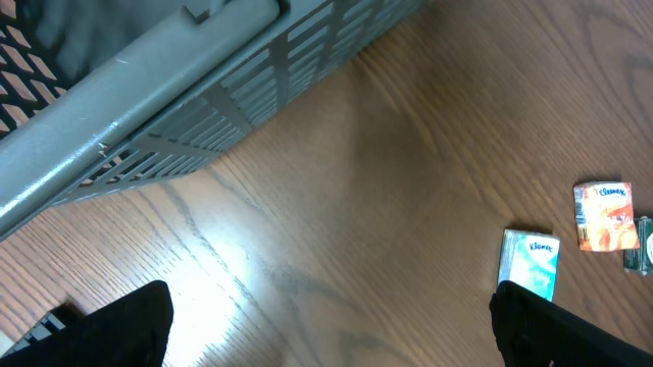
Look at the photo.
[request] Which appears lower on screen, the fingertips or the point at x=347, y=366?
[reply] the point at x=347, y=366
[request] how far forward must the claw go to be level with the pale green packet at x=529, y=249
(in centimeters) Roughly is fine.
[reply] 21 cm
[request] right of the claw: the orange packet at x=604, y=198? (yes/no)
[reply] yes
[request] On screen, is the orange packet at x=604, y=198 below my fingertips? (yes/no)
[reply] no
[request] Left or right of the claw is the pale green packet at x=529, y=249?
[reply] right
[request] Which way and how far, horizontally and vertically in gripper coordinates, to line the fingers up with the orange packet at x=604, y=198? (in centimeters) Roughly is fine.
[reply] 30 cm to the right; 10 cm down
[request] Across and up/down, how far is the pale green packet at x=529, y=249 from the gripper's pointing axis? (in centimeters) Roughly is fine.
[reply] 21 cm to the right; 14 cm down
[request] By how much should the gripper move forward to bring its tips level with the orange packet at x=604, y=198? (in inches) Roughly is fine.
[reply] 10 in
